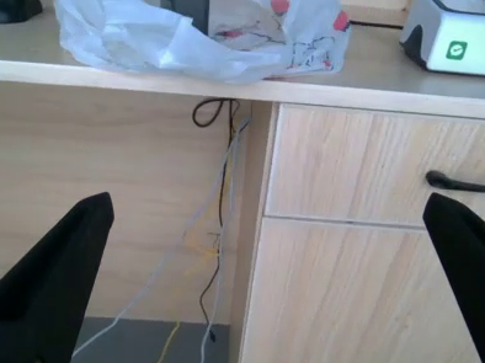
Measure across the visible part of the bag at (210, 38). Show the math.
Actual span ≈ 29.5 cm
Edge pixels: (60, 38), (348, 38)
Span in pixels = 348 - 60 = 288 px
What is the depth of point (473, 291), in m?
0.103
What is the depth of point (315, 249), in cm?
49.9
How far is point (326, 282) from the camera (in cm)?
53.5
